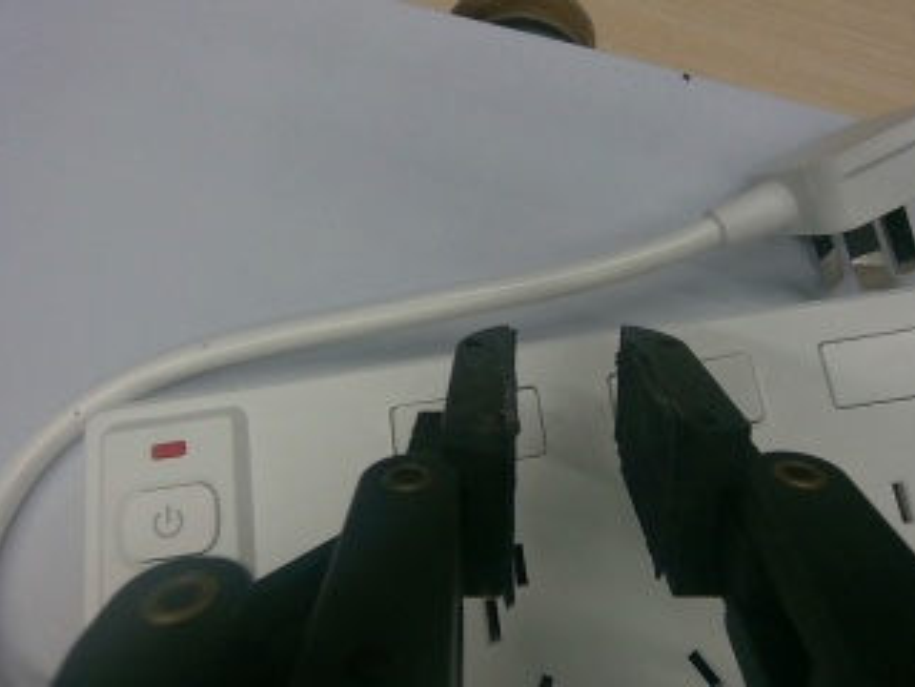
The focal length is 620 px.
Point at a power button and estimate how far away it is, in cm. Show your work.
Location: (167, 522)
Opposite edges: (121, 522), (215, 522)
Size in pixels = 215 - 121 = 94 px
Physical size ~ 1.8 cm
Distance = focal length * physical size / size in pixels = 620 * 1.8 / 94 = 11.9 cm
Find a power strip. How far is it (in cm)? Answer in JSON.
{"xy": [907, 373], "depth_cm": 12.4}
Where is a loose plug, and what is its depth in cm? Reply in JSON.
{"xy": [876, 158], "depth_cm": 12.3}
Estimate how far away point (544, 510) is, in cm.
11.8
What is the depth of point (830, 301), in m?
0.128
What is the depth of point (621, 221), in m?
0.160
